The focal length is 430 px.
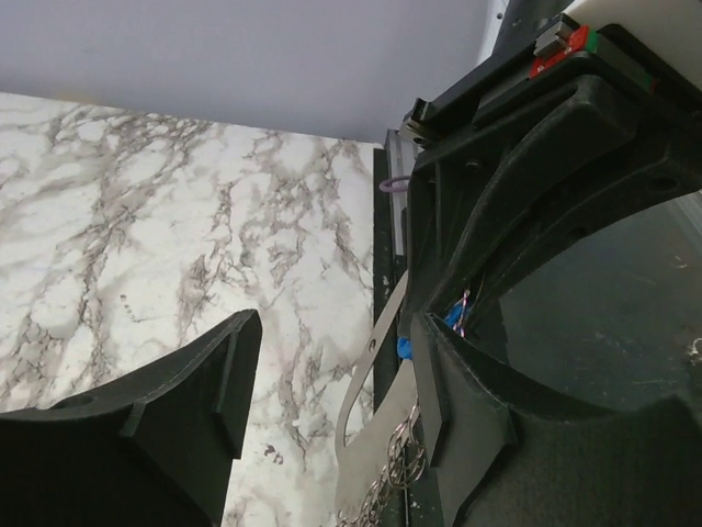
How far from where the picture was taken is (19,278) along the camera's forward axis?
457 millimetres

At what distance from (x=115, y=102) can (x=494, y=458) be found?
0.833 metres

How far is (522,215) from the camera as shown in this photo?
0.153 meters

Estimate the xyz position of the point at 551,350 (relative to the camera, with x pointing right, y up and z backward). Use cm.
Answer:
(22.7, -9.4, -49.3)

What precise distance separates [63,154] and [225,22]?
29.9 cm

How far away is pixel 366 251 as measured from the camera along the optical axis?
1.832 ft

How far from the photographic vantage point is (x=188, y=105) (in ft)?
2.352

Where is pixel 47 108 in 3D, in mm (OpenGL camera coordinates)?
(-482, 252, -667)

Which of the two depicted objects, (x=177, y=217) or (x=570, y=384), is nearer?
(x=570, y=384)

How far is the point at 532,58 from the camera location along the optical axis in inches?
5.29

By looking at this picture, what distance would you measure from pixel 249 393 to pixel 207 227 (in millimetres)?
449

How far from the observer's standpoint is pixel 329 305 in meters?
0.493

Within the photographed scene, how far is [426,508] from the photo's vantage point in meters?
0.368

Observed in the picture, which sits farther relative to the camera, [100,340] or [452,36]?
[452,36]

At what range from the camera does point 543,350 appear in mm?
491

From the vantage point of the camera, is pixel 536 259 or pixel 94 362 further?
pixel 94 362

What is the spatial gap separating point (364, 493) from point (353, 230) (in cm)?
42.2
